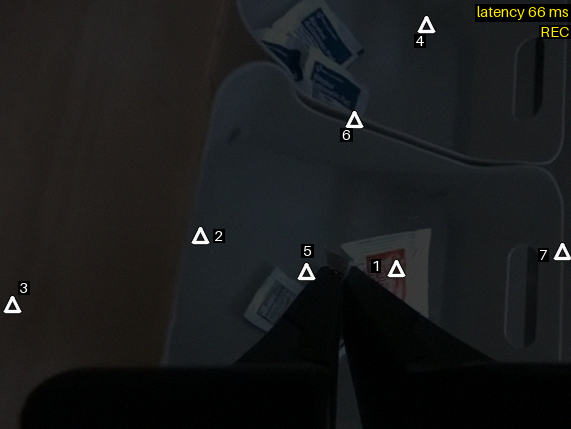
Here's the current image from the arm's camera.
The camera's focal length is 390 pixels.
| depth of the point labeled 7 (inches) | 7.8 |
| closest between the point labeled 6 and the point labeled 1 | point labeled 6 |
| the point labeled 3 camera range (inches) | 7.0 |
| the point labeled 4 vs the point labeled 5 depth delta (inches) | 2.1 |
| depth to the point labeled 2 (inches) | 8.2 |
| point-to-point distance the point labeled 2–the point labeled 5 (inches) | 2.5 |
